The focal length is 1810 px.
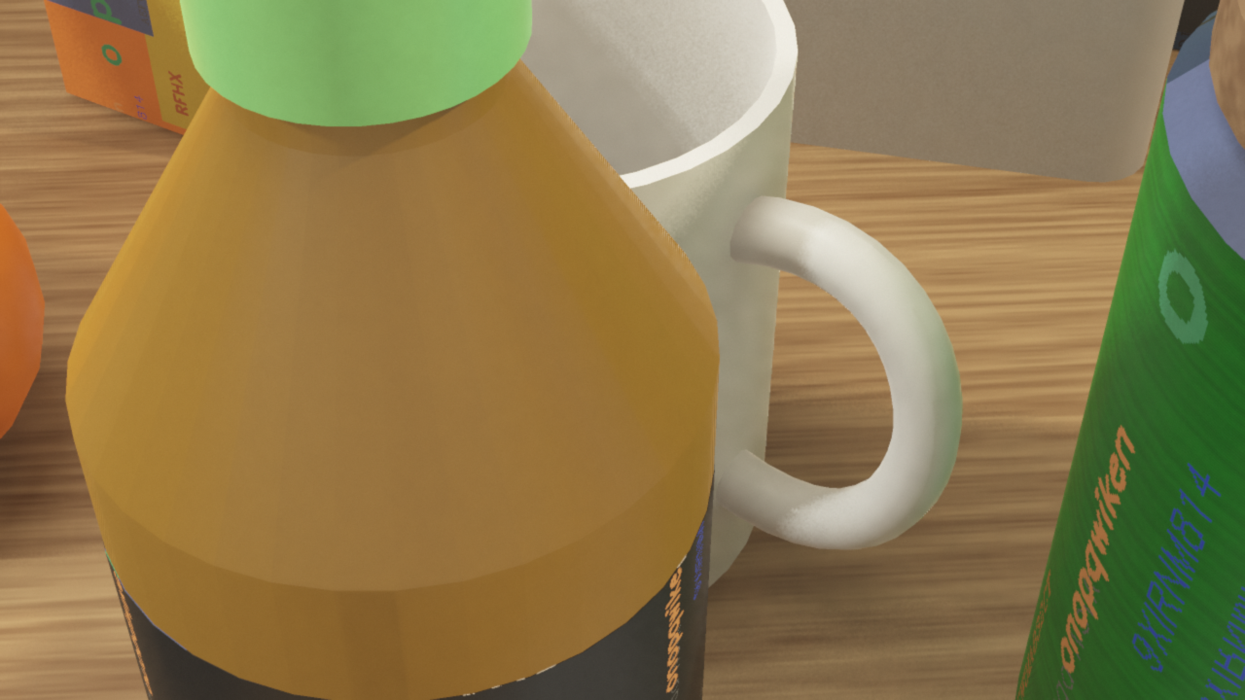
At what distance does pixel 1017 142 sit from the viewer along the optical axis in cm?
39.1

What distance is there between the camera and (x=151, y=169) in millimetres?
396

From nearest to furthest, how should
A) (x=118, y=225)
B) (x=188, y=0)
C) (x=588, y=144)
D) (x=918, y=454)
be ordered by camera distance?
(x=188, y=0)
(x=588, y=144)
(x=918, y=454)
(x=118, y=225)

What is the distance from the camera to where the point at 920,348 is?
25.0 cm

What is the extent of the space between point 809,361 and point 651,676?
0.168 meters

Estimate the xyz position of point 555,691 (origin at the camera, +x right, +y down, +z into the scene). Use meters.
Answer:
(-0.007, 0.034, 0.177)

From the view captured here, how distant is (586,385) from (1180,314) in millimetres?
75

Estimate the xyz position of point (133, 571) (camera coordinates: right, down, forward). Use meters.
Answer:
(-0.047, 0.021, 0.175)

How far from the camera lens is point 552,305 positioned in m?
0.162

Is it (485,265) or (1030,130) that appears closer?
(485,265)

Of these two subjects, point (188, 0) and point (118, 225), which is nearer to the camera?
point (188, 0)

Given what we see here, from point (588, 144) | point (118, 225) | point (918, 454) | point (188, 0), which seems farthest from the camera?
point (118, 225)

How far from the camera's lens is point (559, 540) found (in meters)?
0.164

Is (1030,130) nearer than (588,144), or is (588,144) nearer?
(588,144)

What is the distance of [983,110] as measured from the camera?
38.7 cm

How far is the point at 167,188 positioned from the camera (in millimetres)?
166

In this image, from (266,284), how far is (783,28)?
0.430 ft

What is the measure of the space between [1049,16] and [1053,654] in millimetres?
162

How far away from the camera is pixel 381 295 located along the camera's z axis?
15.5 cm

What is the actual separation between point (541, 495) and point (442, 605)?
0.044 feet

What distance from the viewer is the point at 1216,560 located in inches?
8.15

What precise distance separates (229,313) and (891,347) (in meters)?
0.118

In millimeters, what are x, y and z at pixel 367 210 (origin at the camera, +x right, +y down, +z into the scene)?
(-22, -12, 153)
